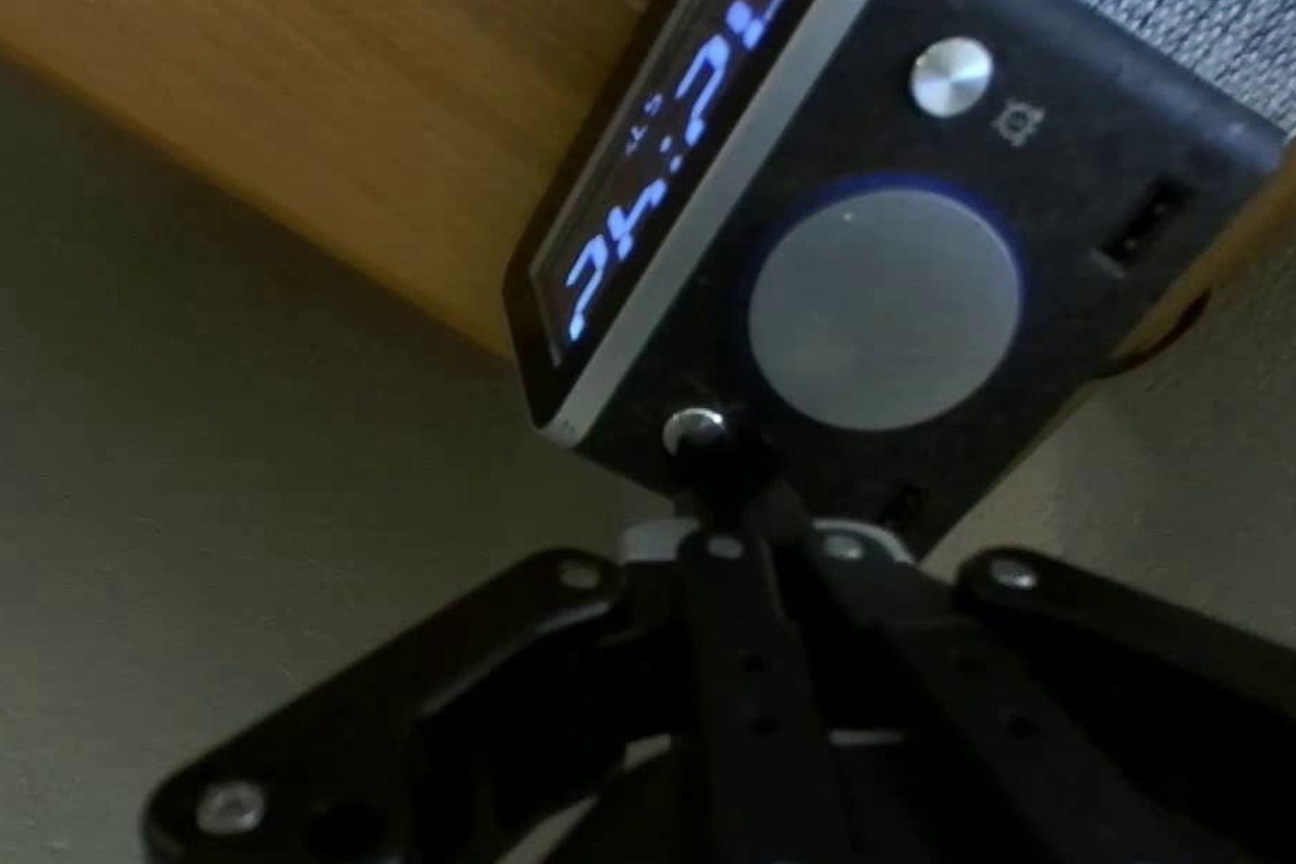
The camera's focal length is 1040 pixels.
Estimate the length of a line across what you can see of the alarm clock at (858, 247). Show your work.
Physical size ≈ 10.0 cm
Endpoints: (605, 91), (1079, 384)
Size in pixels = √((1079 − 605)² + (384 − 91)²) = 557 px
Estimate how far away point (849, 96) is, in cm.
14.4
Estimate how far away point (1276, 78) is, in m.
0.195
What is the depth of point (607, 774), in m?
0.121
